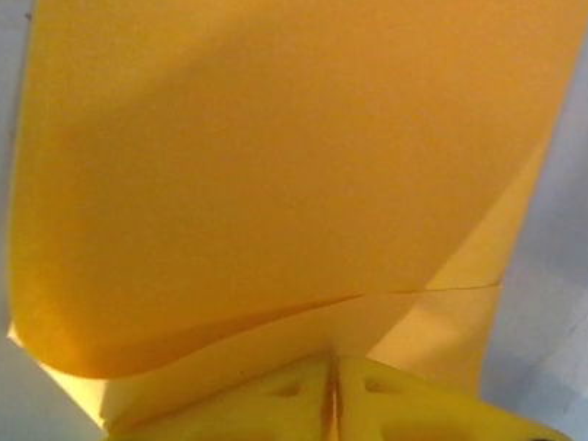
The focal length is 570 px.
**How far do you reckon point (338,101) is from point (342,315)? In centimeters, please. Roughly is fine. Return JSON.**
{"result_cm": 4}

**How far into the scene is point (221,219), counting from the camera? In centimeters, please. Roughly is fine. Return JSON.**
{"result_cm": 7}

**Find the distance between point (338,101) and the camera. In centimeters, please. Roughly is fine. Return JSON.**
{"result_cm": 8}

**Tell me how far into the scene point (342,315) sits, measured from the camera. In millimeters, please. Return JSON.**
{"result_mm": 94}

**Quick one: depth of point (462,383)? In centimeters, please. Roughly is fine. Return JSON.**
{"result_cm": 13}

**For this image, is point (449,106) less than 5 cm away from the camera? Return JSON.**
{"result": false}

